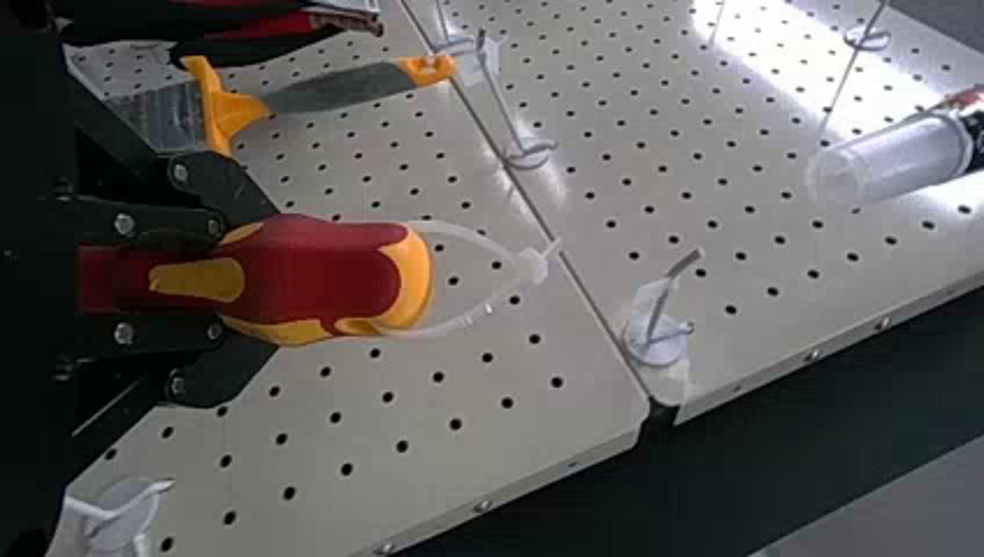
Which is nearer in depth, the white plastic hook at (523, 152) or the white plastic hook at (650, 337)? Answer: the white plastic hook at (650, 337)
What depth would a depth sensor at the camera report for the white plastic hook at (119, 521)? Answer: 9.4 inches
